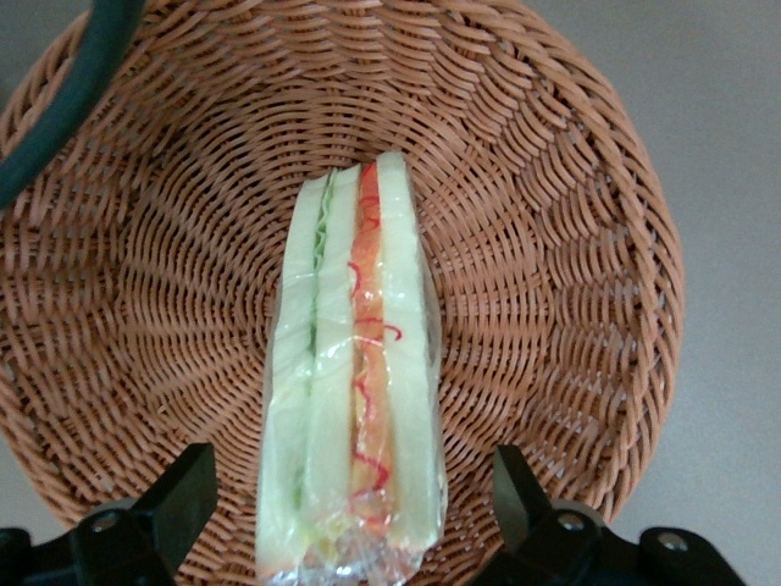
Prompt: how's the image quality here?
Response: It's a little soft and grainy, but the scene is evenly lit and easy to make out.

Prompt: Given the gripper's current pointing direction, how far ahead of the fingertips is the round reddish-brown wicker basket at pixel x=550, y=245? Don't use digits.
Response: Six centimetres

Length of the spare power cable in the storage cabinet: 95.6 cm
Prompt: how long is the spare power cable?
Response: The spare power cable is 95.6 cm long.

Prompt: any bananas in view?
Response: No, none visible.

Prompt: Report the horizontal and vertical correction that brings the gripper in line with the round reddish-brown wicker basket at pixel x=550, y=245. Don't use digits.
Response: Right by eight centimetres and up by seven centimetres

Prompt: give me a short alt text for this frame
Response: A plastic-wrapped sandwich lies in a round wicker basket, with black gripper jaws at the bottom edge.

